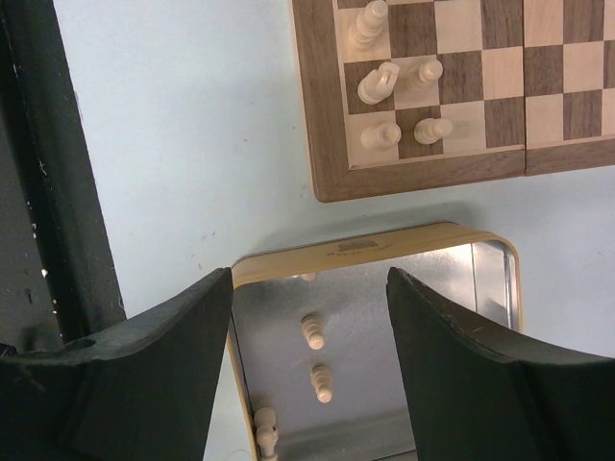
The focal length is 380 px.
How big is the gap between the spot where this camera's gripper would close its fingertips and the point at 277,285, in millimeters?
116

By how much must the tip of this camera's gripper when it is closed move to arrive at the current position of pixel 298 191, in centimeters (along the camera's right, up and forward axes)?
(-0.8, 4.5, 10.8)

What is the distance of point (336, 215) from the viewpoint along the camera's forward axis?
0.26 meters

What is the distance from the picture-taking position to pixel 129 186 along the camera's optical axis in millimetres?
242

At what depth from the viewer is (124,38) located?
0.23m

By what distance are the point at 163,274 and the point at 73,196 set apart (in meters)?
0.08

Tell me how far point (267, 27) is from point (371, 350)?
23.4 cm

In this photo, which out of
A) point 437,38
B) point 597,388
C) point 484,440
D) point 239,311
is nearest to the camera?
point 597,388

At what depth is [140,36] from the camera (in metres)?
0.23

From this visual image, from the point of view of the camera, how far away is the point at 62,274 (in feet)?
0.82

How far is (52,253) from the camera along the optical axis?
0.24m

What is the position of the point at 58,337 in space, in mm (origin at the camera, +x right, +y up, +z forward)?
(-170, -70, 249)

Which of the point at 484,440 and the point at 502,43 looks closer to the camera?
the point at 484,440

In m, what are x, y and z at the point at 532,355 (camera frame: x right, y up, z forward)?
(0.038, -0.021, 0.064)

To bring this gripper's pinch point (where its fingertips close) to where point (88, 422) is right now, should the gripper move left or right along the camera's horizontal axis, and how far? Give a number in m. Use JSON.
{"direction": "left", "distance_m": 0.034}

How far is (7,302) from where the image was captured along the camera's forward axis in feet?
0.79

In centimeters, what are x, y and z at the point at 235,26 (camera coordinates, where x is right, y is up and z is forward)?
(-4.8, 13.0, 23.5)

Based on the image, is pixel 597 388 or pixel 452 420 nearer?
pixel 597 388

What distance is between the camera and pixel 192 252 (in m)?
0.26

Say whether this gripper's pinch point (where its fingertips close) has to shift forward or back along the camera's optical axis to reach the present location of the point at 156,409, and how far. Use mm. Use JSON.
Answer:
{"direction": "back", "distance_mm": 72}

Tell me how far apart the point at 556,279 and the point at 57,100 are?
381 millimetres

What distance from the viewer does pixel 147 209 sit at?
24.6cm

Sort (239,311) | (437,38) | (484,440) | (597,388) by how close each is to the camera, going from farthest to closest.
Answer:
(239,311)
(437,38)
(484,440)
(597,388)

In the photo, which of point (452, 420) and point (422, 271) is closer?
point (452, 420)

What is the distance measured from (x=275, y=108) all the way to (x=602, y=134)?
223 mm

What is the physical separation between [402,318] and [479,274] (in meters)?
0.18

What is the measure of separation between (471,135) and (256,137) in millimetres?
140
